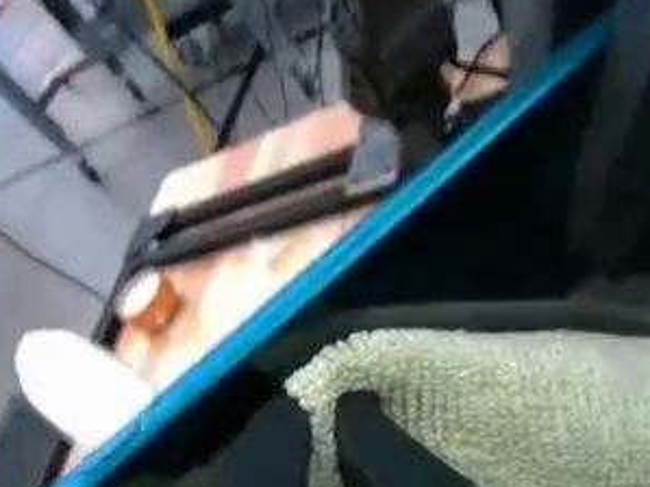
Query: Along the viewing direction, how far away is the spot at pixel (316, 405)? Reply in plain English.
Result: Along the camera's viewing axis, the spot at pixel (316, 405) is 0.097 m out.
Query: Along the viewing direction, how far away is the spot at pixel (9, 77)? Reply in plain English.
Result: Along the camera's viewing axis, the spot at pixel (9, 77) is 2.979 m out.
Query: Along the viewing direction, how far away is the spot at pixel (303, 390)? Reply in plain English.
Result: Along the camera's viewing axis, the spot at pixel (303, 390) is 0.100 m out.
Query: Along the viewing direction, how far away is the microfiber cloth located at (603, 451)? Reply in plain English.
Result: Along the camera's viewing axis, the microfiber cloth located at (603, 451) is 0.104 m out.
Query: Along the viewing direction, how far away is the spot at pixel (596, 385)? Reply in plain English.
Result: Along the camera's viewing axis, the spot at pixel (596, 385) is 0.108 m out.
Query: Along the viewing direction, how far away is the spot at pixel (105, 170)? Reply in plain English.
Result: Along the camera's viewing axis, the spot at pixel (105, 170) is 3.278 m out.
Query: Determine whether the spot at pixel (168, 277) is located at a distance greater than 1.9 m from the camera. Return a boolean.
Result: false
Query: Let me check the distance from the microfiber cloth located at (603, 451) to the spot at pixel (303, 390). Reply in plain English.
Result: As the crow flies, the microfiber cloth located at (603, 451) to the spot at pixel (303, 390) is 0.045 m.
